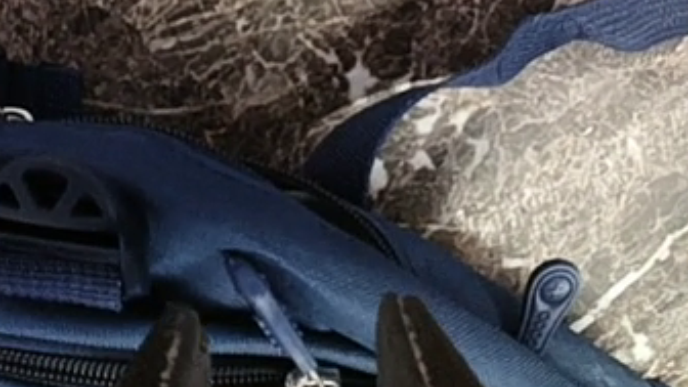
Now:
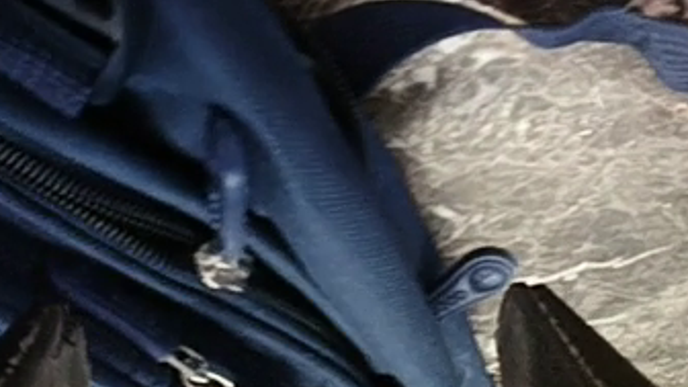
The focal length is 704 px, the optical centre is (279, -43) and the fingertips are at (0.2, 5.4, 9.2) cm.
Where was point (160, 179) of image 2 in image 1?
[222, 335]
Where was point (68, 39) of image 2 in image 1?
[85, 250]
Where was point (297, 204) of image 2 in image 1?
[329, 298]
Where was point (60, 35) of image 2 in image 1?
[78, 250]
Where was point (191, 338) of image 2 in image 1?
out of view
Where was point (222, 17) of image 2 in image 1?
[191, 182]
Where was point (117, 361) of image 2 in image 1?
out of view
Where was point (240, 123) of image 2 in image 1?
[245, 255]
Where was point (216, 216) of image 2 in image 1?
[275, 341]
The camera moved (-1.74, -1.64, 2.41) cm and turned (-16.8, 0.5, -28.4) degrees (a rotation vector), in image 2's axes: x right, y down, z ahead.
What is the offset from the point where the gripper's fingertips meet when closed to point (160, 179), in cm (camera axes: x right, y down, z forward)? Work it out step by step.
In image 1: (222, 335)
Lens distortion: too large to triangulate
Estimated depth ~ 11.8 cm
Right of the camera ~ -2.1 cm
Down from the camera ~ 3.9 cm
From the fingertips = (right, down, depth) - fingertips = (-2.1, 3.9, 11.8) - (0.2, 5.4, 9.2) = (-2.3, -1.5, 2.6) cm
Would the fingertips close on that exact spot? no
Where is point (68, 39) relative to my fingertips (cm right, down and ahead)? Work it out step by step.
In image 1: (85, 250)
Lens distortion: too large to triangulate
Estimated depth ~ 9.8 cm
Right of the camera = (x - centre x) * depth / focal length = (68 - 279) * 9.8 / 704 = -2.9 cm
Down from the camera = (y - centre y) * depth / focal length = (39 - (-43)) * 9.8 / 704 = 1.1 cm
From the fingertips = (right, down, depth) - fingertips = (-2.9, 1.1, 9.8) - (0.2, 5.4, 9.2) = (-3.1, -4.3, 0.6) cm
Would the fingertips close on that exact spot? no
